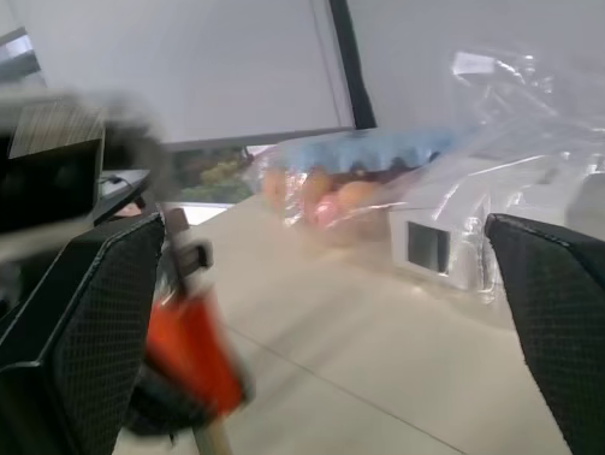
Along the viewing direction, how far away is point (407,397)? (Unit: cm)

The depth is 31.4cm.

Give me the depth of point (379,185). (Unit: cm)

About 50.3cm from the camera.

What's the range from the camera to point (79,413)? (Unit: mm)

Close to 65mm.

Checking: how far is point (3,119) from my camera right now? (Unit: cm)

It's 13.8cm away.

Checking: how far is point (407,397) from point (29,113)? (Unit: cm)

~27.1cm

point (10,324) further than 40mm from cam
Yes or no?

Yes.

